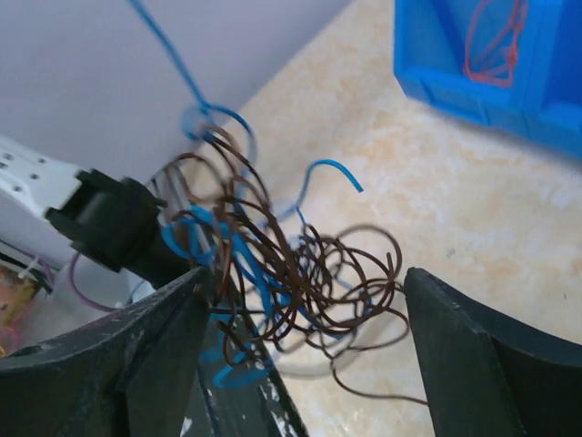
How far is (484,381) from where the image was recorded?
0.08 meters

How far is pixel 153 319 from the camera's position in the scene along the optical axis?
0.324 ft

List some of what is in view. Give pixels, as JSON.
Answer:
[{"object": "orange-red cable", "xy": [493, 41]}, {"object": "blue cable", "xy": [174, 55]}]

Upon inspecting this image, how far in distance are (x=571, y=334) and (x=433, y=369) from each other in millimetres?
154

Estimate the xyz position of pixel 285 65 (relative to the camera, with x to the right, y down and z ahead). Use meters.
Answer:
(-0.010, -0.288, 0.743)

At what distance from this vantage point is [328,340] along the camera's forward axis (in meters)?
0.31

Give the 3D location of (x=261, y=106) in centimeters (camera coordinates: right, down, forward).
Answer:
(-4.7, -18.3, 65.4)

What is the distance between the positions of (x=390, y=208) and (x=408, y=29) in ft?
0.54

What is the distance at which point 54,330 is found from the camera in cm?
61.0

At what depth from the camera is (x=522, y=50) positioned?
242mm

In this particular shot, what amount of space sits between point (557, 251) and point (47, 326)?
0.69 meters

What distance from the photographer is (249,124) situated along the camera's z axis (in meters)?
0.64

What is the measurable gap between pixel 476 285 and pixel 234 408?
218 millimetres

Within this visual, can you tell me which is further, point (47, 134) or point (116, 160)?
point (116, 160)

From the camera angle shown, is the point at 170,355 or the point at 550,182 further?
the point at 550,182

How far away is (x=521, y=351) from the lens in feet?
0.22

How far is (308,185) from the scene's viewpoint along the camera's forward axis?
1.477ft

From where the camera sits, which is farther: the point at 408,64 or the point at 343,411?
the point at 408,64
